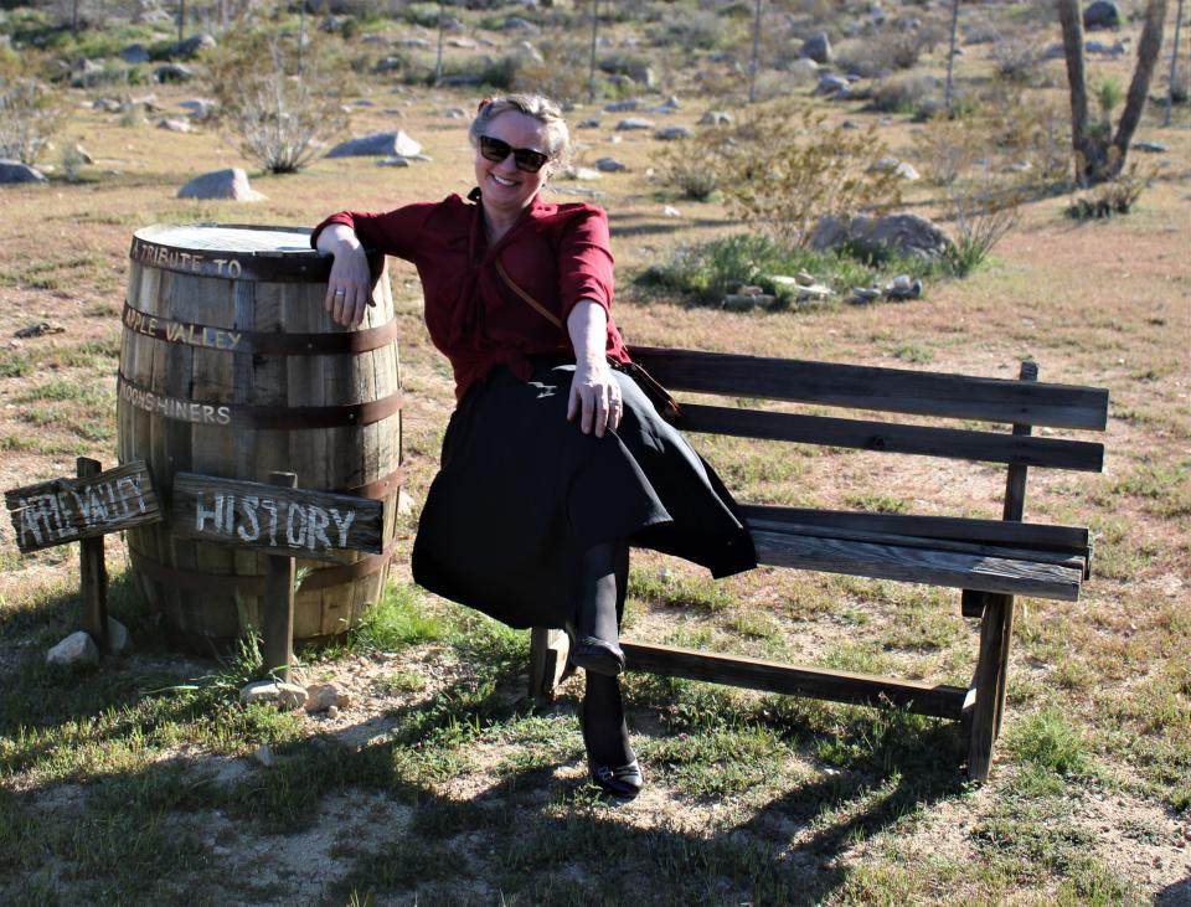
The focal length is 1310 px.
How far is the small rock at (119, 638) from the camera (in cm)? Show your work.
Edge pixels: (114, 618), (118, 654)
Physical size ~ 11.1 cm
Size in the image = sqrt((118 - 114)**2 + (654 - 618)**2) = 36 px
Distance = focal length * physical size / size in the image = 1310 * 11.1 / 36 = 403.9 cm
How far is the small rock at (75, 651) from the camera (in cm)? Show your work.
Edge pixels: (46, 655), (98, 651)
Physical size ~ 15.3 cm
Size in the image = sqrt((98 - 46)**2 + (655 - 651)**2) = 52 px
Distance = focal length * physical size / size in the image = 1310 * 15.3 / 52 = 385.4 cm
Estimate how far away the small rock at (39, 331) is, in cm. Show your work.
Edge pixels: (13, 336), (64, 327)
Physical size ~ 28.3 cm
Size in the image = sqrt((64 - 13)**2 + (336 - 327)**2) = 52 px
Distance = focal length * physical size / size in the image = 1310 * 28.3 / 52 = 712.9 cm
